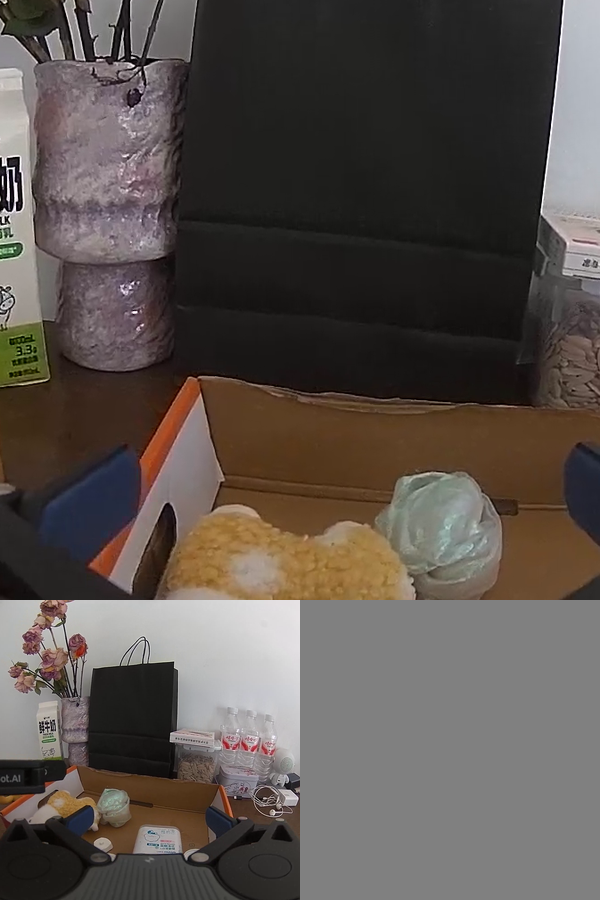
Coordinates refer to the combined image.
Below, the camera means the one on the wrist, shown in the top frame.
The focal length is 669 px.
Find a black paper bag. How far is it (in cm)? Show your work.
Pixel: (372, 153)
Endpoints: (189, 98), (548, 134)
Apparent span = √((548 − 189)² + (134 − 98)²) = 361 px
Physical span ≈ 24.7 cm
Depth = focal length × physical span ÷ apparent span = 669 × 24.7 ÷ 361 = 45.8 cm
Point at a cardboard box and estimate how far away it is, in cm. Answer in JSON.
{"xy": [447, 417], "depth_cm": 35.8}
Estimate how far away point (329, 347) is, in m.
0.487
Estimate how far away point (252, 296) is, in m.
0.481
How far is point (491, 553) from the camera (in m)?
0.279
